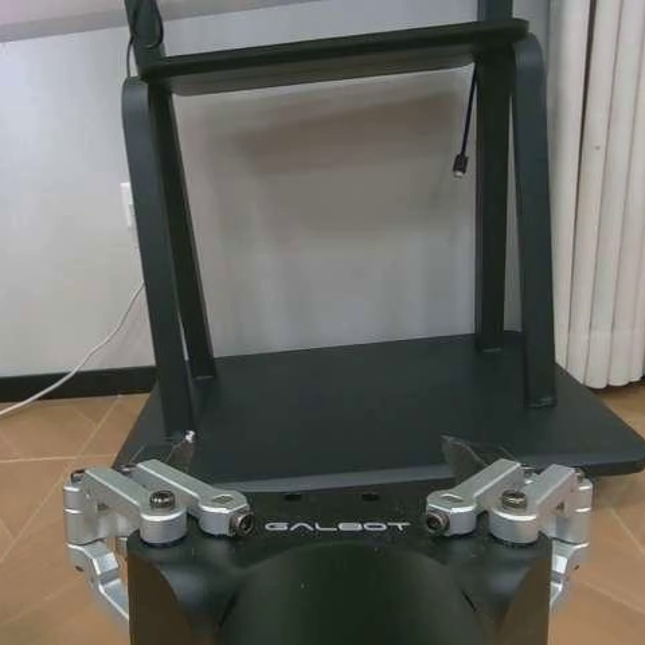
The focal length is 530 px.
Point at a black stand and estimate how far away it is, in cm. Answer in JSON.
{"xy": [360, 413], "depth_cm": 79.0}
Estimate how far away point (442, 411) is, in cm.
76.6
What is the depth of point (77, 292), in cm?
105.3
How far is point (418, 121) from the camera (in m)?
0.922
